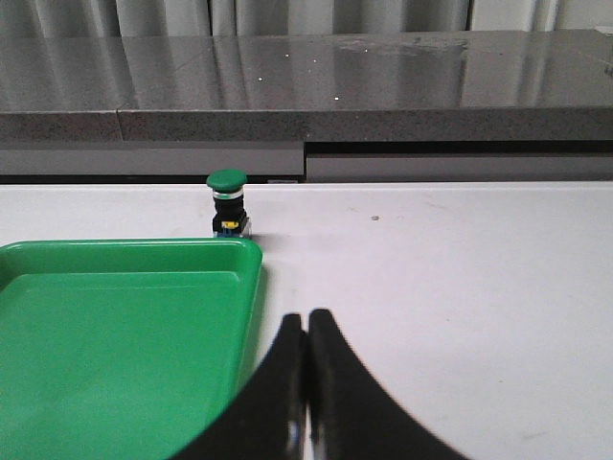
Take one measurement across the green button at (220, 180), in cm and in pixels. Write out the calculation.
Physical size: about 3.6 cm
Endpoints: (207, 180), (246, 180)
Apparent size = 246 - 207 = 39 px
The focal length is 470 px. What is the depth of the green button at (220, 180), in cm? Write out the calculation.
Distance from the camera = focal length * physical size / apparent size = 470 * 3.6 / 39 = 43.4 cm
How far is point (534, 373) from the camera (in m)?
0.332
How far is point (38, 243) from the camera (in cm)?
44.1
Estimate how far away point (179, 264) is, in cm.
43.9
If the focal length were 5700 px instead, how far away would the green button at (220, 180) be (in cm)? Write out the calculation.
Distance from the camera = focal length * physical size / apparent size = 5700 * 3.6 / 39 = 526.2 cm
